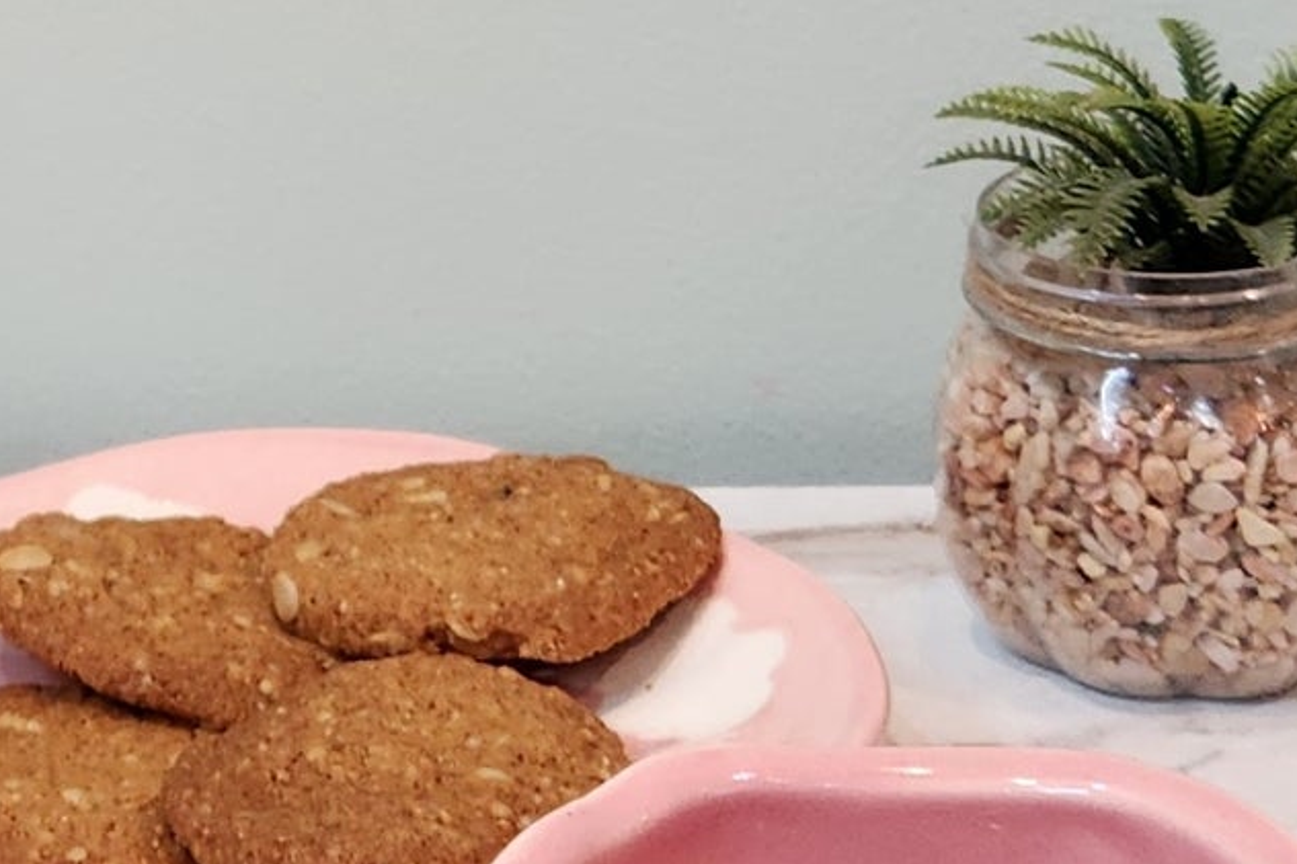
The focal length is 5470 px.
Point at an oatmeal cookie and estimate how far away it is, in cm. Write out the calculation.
Position in the image: (382, 780)
Endpoints: (171, 821), (612, 735)
Size in pixels = √((612 − 171)² + (821 − 735)²) = 449 px
Physical size ≈ 5.5 cm
Depth = focal length × physical size ÷ size in pixels = 5470 × 5.5 ÷ 449 = 67.0 cm
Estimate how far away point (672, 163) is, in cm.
79.6
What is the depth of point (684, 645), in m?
0.728
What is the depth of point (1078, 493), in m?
0.719
